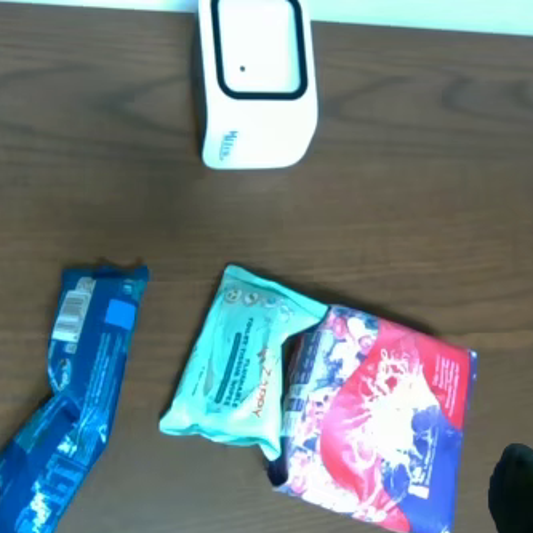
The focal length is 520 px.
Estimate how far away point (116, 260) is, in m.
0.388
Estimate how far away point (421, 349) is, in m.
0.357
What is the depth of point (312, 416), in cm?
32.6
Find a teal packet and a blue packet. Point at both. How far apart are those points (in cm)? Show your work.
Teal packet: pixel (228, 410), depth ≈ 34.0 cm
Blue packet: pixel (53, 450), depth ≈ 30.8 cm
Offset in the image plane ≈ 10.4 cm
Depth offset = 34.0 - 30.8 = 3.2 cm
Total distance = √(offset in the image plane² + depth offset²) = √(10.4² + 3.2²) = 10.9 cm
